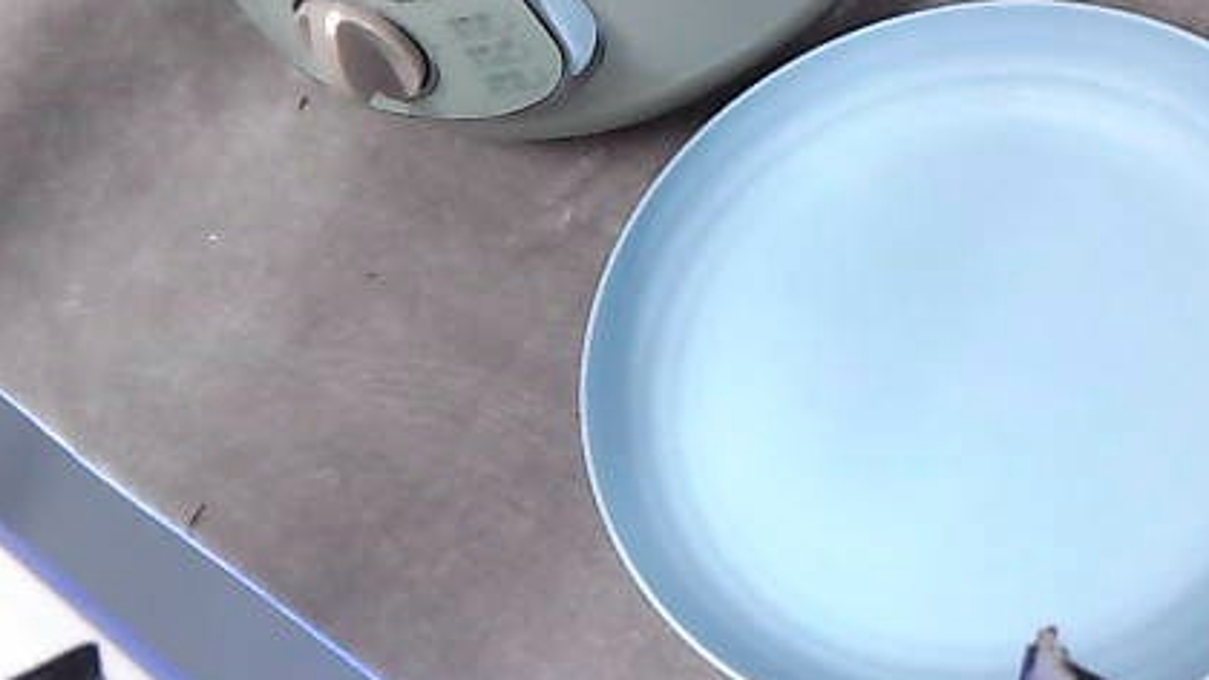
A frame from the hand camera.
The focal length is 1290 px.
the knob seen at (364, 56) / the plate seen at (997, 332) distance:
7 inches
